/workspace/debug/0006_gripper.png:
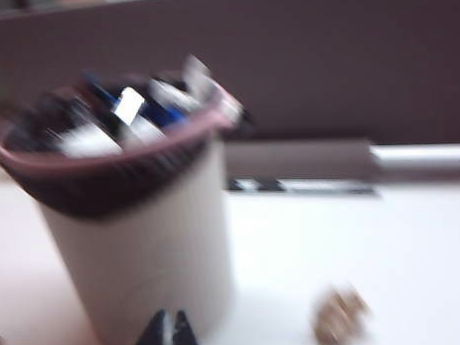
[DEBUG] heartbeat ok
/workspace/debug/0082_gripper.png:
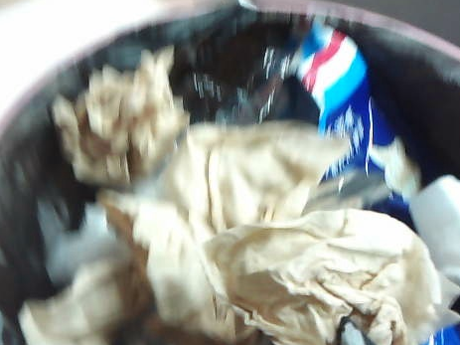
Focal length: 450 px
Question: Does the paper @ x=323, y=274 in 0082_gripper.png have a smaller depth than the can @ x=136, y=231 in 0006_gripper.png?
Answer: Yep.

